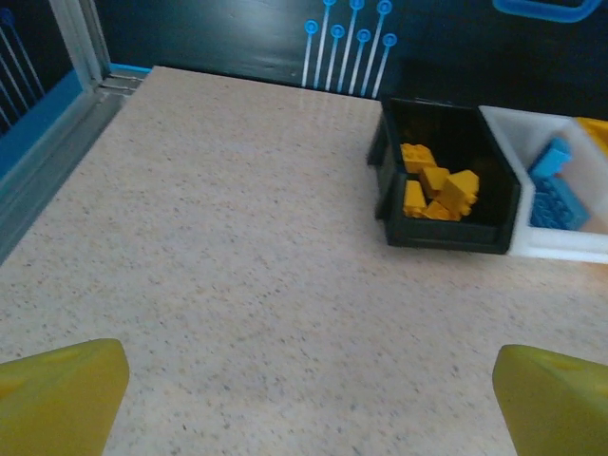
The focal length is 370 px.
For alignment with the black bin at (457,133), the direction of travel is right.
Moving straight along its axis, the tool tip reaches the level of the black bin after 384 mm.
